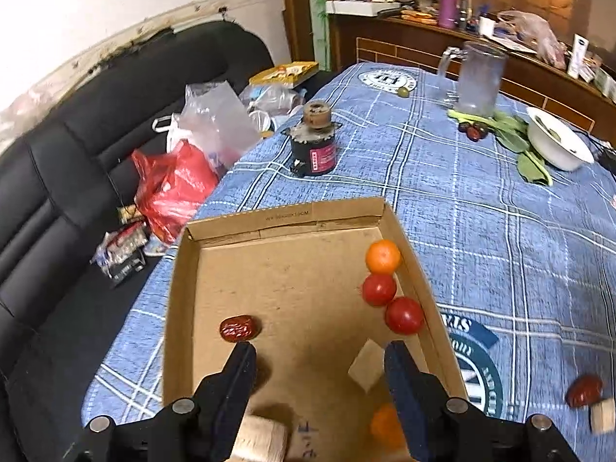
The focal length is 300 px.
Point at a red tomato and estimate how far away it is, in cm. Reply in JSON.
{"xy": [403, 317], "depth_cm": 22.6}
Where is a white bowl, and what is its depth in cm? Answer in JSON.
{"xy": [549, 149], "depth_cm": 35.3}
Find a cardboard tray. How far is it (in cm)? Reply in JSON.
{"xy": [289, 266], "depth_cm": 28.4}
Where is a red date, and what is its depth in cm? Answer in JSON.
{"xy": [238, 328], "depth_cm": 22.8}
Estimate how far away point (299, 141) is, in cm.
33.4
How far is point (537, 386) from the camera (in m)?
0.204
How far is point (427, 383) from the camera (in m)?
0.087
